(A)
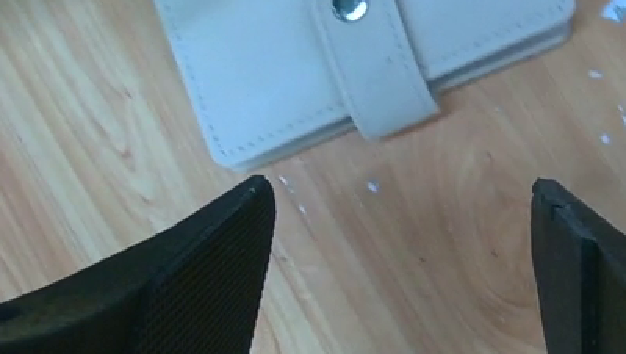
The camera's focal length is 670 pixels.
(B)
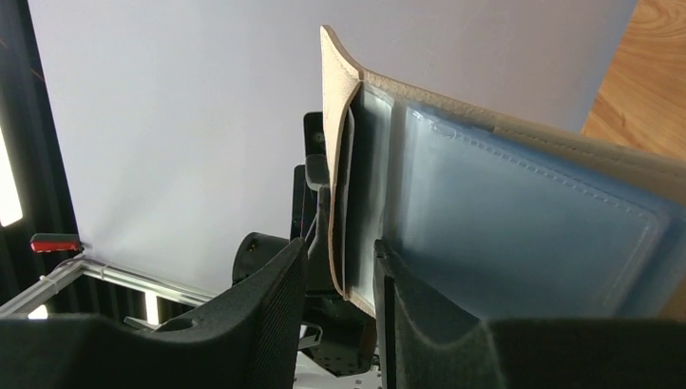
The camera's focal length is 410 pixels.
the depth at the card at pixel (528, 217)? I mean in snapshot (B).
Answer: 10.7 centimeters
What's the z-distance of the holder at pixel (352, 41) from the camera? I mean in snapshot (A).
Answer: 17.1 centimeters
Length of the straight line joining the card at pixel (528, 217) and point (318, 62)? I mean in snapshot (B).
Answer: 59.5 centimeters
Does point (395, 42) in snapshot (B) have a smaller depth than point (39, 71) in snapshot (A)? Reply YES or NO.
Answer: NO
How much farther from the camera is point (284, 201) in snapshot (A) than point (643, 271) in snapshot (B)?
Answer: 10.6 centimeters
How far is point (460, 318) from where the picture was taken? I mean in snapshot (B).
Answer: 7.6 centimeters
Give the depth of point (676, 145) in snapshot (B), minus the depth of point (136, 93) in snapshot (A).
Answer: 13.3 centimeters
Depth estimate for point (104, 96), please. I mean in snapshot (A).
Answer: 21.3 centimeters
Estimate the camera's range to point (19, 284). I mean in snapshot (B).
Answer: 210.8 centimeters
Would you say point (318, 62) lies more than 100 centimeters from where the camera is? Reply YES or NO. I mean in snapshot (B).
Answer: NO
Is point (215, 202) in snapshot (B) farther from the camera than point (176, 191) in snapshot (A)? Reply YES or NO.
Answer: YES
